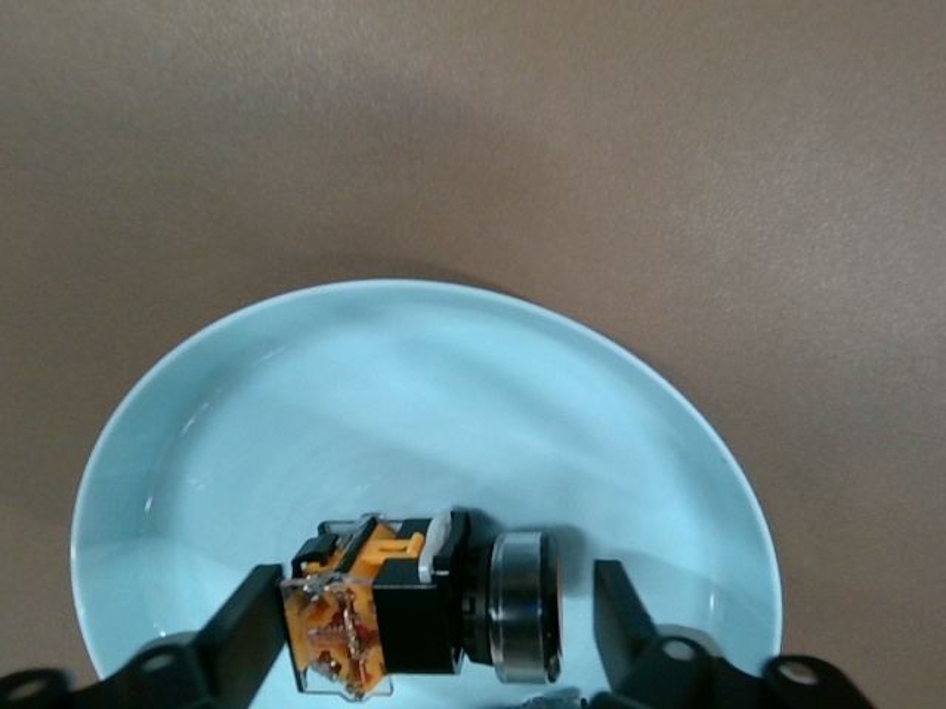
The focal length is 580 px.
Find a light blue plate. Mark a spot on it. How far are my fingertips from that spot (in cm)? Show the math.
Where the fingertips would meet: at (441, 577), depth: about 16.4 cm
Light blue plate: at (392, 398), depth: about 14.7 cm
Forward = object depth - fingertip depth = 14.7 - 16.4 = -1.7 cm
Right of the fingertips: about -1.1 cm
Down from the fingertips: about -5.3 cm
Total distance = sqrt(forward^2 + right^2 + down^2) = sqrt((-1.7)^2 + (-1.1)^2 + (-5.3)^2) = 5.7 cm
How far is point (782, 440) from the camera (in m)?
0.142
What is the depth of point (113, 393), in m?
0.156
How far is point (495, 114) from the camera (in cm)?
12.8
